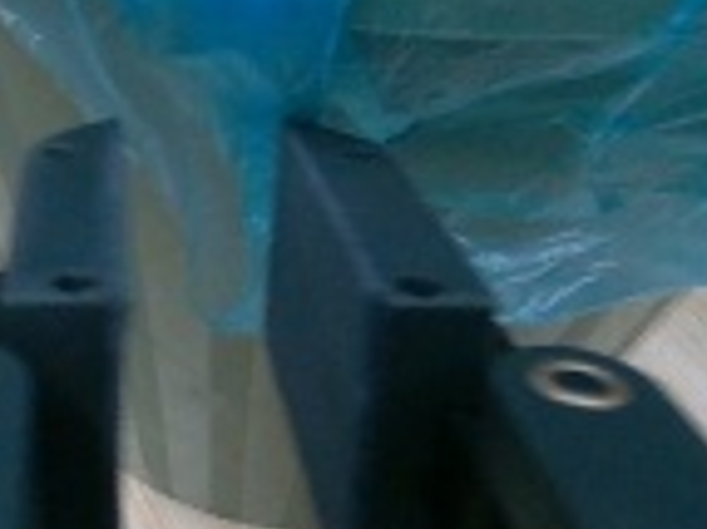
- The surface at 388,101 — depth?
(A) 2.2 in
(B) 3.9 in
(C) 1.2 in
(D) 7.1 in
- B
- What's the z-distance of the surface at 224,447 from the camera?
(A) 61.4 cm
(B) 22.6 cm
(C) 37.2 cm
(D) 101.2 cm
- B
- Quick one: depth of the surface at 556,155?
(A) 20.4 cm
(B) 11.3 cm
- B
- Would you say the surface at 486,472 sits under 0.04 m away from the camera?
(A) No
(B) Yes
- A
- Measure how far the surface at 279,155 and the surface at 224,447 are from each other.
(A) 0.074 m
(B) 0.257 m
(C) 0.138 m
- C
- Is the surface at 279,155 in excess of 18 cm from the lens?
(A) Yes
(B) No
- B
